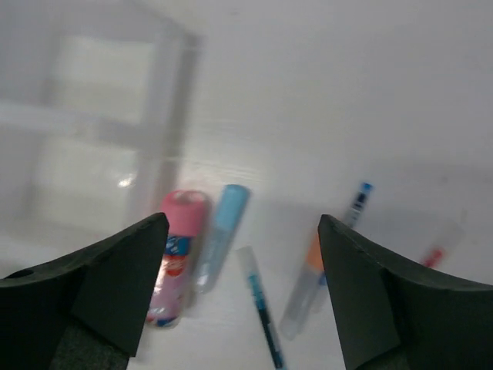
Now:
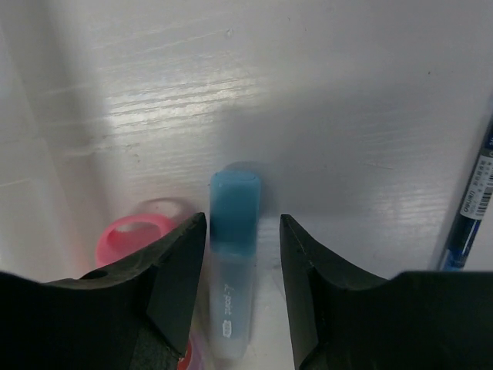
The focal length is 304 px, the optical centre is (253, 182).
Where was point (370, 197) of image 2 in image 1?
[292, 220]
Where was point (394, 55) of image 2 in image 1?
[313, 159]
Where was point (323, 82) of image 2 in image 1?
[282, 162]
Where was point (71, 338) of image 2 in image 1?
on the gripper
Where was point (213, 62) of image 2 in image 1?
[239, 141]
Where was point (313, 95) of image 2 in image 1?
[277, 166]
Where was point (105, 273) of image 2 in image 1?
on the gripper
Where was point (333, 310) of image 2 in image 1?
on the gripper
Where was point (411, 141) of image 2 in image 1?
[315, 198]
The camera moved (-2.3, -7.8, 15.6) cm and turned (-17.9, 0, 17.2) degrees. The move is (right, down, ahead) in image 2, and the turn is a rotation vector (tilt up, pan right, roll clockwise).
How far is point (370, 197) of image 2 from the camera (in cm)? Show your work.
Match in image 1: (292, 220)
Lens distortion: small
With the camera's turn undone = (292, 220) rotated by (17.9, 0, -17.2) degrees = (288, 112)
Shift in y = 112 - 197 = -85 px
Pixels from centre = 112 - 182 = -70 px
Depth = (focal length * move down - pixels from centre * move ahead) / shift = (304 * (-7.8) - (-70) * 15.6) / (-85) = (-2371.2 - (-1092)) / (-85) = -1279.2 / (-85) = 15.0 cm
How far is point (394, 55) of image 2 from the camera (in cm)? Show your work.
Match in image 1: (313, 159)
Lens distortion: small
With the camera's turn undone = (313, 159) rotated by (17.9, 0, -17.2) degrees = (293, 40)
Shift in x = 293 - 394 = -101 px
Pixels from centre = 293 - 253 = 40 px
Depth = (focal length * move right - pixels from centre * move ahead) / shift = (304 * (-2.3) - 40 * 15.6) / (-101) = (-699.2 - 624) / (-101) = -1323.2 / (-101) = 13.1 cm
